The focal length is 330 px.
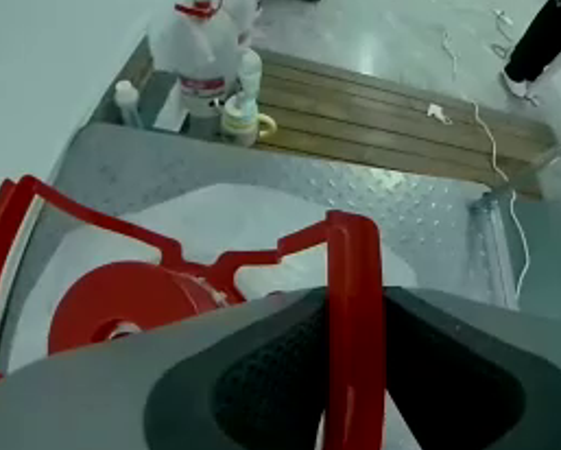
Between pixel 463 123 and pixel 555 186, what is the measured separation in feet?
3.353

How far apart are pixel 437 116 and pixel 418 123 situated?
0.143 metres

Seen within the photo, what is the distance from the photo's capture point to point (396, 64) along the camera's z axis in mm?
1633

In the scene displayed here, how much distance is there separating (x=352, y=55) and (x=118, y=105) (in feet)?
4.214

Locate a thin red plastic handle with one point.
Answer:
(352, 309)

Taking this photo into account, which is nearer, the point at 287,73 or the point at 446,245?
the point at 446,245

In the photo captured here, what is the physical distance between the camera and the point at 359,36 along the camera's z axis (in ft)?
5.526

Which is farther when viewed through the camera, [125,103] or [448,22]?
[448,22]

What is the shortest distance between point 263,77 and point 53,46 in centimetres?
88.1

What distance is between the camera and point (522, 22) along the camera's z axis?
7.108 ft

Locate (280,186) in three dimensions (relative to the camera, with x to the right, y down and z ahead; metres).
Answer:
(-0.001, -0.085, 0.751)

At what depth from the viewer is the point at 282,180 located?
758 mm

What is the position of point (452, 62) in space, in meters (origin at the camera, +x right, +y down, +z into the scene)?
(1.099, -1.018, 1.733)

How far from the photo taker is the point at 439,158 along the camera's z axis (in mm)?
1284

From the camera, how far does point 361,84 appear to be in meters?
1.389

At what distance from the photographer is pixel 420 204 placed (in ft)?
2.539

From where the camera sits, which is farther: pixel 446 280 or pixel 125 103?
pixel 125 103

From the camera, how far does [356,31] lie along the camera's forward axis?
170.2 cm
